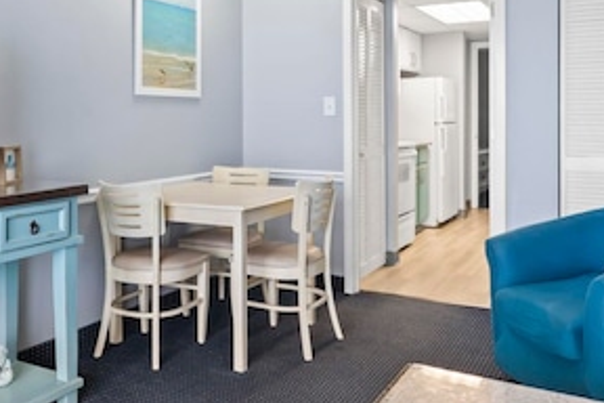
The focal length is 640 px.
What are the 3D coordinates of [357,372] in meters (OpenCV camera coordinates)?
(0.25, 0.79, 3.19)

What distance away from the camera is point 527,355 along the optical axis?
9.37ft

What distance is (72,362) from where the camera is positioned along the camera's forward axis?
8.92 feet

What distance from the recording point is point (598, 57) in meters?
3.75

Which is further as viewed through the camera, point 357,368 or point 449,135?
point 449,135

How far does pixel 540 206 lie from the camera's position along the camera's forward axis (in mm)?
3979

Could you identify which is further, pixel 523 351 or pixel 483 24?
pixel 483 24

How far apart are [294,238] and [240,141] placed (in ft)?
2.68

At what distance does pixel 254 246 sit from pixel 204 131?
1152 mm

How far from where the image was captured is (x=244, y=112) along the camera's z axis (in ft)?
15.5

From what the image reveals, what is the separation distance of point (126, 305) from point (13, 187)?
4.58 feet

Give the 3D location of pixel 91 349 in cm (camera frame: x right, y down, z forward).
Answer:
(-111, 76, 336)

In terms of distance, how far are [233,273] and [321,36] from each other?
2032mm

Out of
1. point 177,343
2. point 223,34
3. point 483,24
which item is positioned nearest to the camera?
point 177,343

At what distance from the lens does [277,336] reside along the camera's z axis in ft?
11.9

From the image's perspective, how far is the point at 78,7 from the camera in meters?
3.18

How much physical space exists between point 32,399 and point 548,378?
2.05 meters

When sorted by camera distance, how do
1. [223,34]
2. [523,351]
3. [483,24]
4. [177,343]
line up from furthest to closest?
[483,24] > [223,34] > [177,343] > [523,351]

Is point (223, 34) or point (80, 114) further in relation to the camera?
point (223, 34)

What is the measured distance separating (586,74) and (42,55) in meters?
3.03

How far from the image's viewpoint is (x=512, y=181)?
4007 millimetres

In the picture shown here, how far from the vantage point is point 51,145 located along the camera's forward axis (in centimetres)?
311

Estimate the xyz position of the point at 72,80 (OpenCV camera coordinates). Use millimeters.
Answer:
(-1211, -635, 3199)
